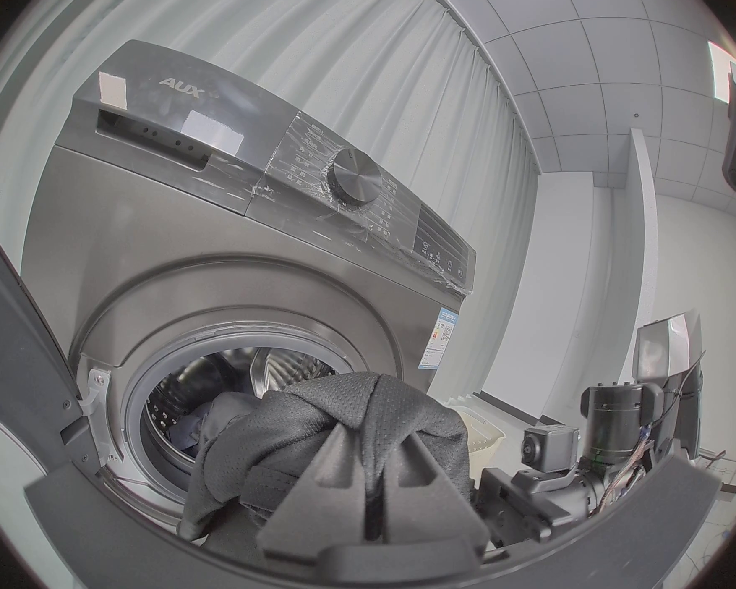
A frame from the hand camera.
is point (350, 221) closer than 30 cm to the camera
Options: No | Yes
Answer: Yes
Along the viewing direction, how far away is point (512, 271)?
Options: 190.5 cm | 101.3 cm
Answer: 190.5 cm
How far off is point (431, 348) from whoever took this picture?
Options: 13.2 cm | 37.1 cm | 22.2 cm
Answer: 37.1 cm
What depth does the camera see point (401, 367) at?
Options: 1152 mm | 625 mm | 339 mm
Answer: 339 mm
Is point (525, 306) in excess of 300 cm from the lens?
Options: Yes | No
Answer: No
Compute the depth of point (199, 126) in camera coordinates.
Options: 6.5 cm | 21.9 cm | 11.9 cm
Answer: 11.9 cm
